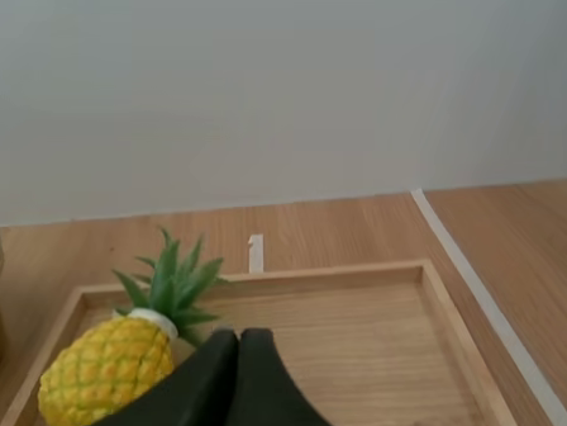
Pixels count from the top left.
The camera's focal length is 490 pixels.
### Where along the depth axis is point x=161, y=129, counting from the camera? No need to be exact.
18 in

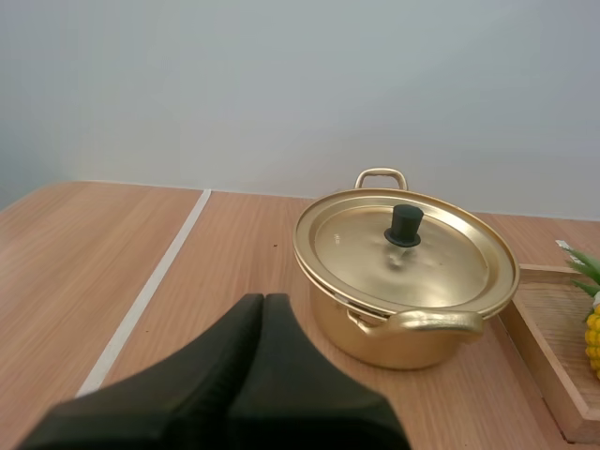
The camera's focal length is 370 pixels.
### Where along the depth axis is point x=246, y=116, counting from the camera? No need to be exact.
17 in

